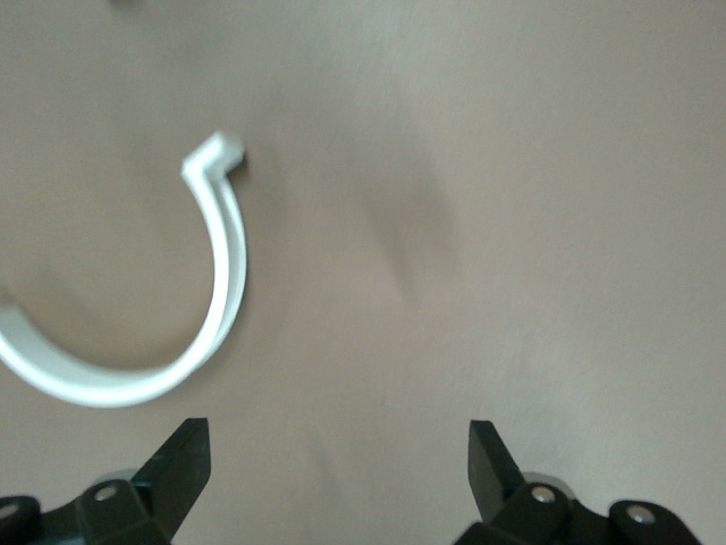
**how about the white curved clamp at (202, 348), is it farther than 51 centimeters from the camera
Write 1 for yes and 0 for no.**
0

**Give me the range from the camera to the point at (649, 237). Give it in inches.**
It's 9 inches away.

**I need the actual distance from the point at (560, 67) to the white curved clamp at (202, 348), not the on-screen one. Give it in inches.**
About 9 inches apart.

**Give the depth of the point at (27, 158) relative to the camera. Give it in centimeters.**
Its depth is about 25 centimeters.

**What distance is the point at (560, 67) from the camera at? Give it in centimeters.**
About 21 centimeters.

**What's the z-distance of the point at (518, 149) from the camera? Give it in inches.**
I'd estimate 9 inches.

